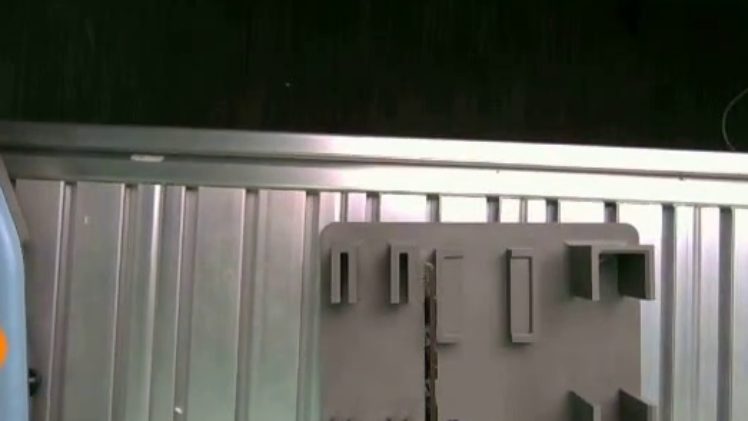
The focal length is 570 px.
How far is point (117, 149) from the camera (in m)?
0.368
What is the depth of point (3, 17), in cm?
113.4
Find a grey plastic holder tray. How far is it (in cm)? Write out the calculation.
Position in the image: (538, 307)
Endpoints: (321, 369), (640, 369)
Span in pixels = 640 - 321 = 319 px
Real span: about 20.6 cm
Distance = focal length * real span / span in pixels = 570 * 20.6 / 319 = 36.8 cm
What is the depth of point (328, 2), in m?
1.153
